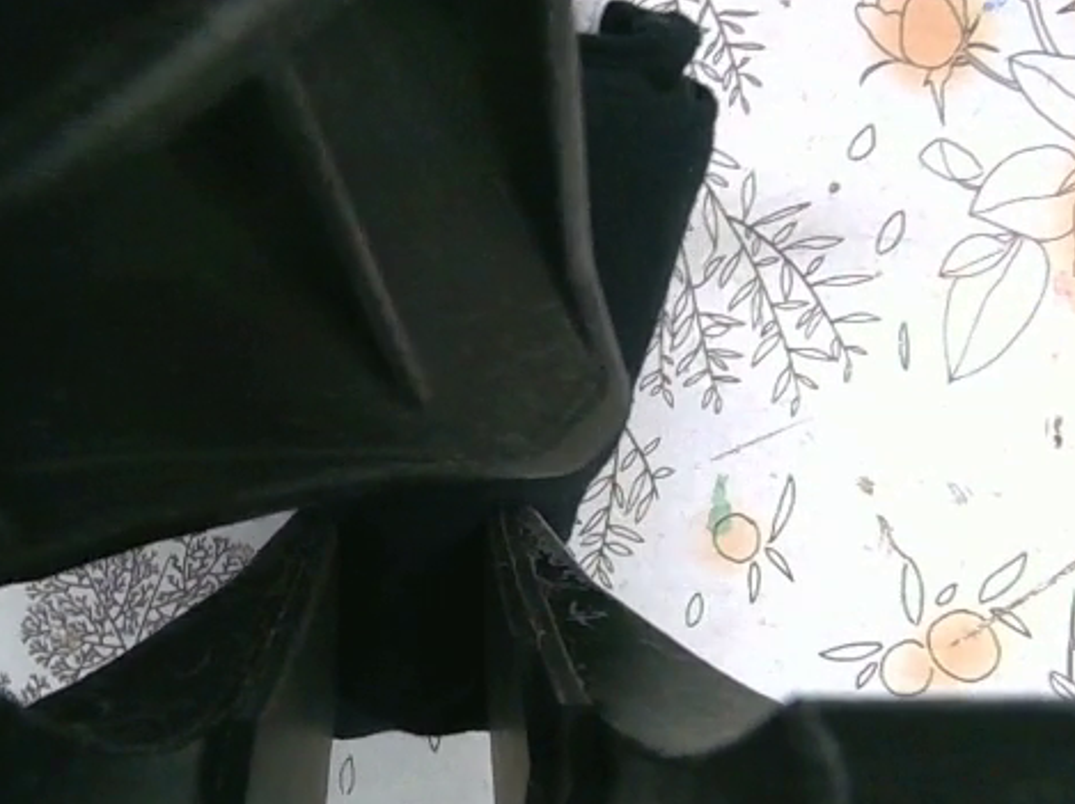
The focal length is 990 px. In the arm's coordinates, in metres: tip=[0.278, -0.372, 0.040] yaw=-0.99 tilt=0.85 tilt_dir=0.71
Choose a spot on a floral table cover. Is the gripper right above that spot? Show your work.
Floral table cover: at (1069, 530)
Where the gripper would land: (425, 525)
Offset right in the image ≈ 0.104 m
Offset up in the image ≈ -0.002 m
Image right, in the arm's axes = (cos(yaw), sin(yaw)) = (cos(-0.99), sin(-0.99)) = (0.549, -0.836)
Image up, in the arm's axes = (-sin(yaw), cos(yaw)) = (0.836, 0.549)
Move = offset right × image right + offset up × image up = 0.104 × (0.549, -0.836) + (-0.002) × (0.836, 0.549) = (0.055, -0.088) m
Target = tip + move = (0.278, -0.372) + (0.055, -0.088) = (0.333, -0.460) m
Length of the move = √(0.055² + (-0.088)²) = 0.104 m
Lined up (within 0.02 m)? 0.104 ≥ 0.02, so no
